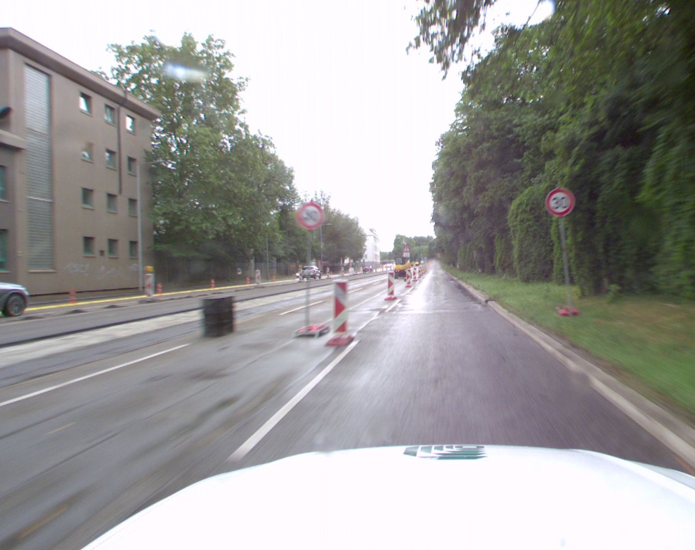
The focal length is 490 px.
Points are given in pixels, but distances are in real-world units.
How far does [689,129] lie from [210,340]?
11.3 meters

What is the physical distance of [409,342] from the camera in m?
9.67

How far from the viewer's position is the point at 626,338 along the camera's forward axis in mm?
7320

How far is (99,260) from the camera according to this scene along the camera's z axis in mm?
43273

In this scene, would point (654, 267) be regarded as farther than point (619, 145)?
No

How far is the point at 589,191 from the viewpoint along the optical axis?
13641 millimetres

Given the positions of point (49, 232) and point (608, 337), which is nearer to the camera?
point (608, 337)

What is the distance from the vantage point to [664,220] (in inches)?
369

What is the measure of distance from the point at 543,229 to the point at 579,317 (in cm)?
1669

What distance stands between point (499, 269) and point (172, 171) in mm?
33401

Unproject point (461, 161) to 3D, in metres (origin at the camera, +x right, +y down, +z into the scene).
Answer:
(9.71, -9.27, 39.74)

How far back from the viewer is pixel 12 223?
3542 centimetres

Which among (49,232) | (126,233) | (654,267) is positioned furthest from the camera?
(126,233)

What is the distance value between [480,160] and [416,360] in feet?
101

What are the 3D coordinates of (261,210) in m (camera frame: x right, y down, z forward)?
(-8.66, -6.98, 56.31)

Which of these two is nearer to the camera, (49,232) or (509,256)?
(509,256)

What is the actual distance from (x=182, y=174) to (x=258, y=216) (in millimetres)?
9605

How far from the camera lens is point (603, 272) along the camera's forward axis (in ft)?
44.3

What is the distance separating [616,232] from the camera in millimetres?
13416

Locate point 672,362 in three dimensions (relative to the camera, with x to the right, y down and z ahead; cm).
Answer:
(369, 99, 504)

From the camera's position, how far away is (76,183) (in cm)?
4087

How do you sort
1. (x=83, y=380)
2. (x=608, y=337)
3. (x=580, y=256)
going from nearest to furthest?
(x=608, y=337) → (x=83, y=380) → (x=580, y=256)

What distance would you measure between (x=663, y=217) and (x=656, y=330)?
148 inches
